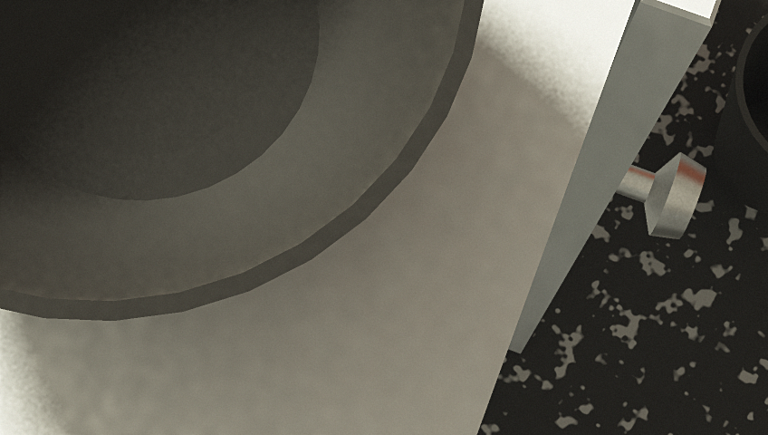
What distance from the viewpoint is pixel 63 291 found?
0.743ft

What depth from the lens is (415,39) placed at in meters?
0.245

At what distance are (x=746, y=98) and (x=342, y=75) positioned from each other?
0.425 m

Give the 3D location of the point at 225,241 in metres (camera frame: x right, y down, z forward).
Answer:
(-0.026, 0.004, 0.242)

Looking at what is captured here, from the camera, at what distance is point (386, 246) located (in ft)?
0.846

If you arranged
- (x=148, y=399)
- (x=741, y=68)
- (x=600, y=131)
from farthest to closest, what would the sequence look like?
(x=741, y=68) > (x=600, y=131) > (x=148, y=399)

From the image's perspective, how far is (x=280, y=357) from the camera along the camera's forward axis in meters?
0.253

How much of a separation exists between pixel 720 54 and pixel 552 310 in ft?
0.473

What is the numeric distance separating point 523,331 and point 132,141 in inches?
13.66

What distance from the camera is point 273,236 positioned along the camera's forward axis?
9.33 inches

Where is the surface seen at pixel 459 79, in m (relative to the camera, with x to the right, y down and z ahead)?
(0.012, -0.021, 0.225)

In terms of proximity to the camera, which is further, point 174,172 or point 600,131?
point 600,131

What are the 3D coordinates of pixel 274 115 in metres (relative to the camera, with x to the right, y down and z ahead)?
(-0.019, -0.018, 0.259)

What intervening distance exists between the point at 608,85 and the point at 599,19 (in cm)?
4.7

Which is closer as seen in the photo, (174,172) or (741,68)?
(174,172)

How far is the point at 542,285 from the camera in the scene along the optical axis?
502 millimetres

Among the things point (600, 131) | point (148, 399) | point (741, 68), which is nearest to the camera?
point (148, 399)

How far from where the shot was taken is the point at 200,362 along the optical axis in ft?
0.828

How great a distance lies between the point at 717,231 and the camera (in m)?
0.648

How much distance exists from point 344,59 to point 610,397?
0.400 meters

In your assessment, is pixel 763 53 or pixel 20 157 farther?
pixel 763 53

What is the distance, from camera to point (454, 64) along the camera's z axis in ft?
0.741
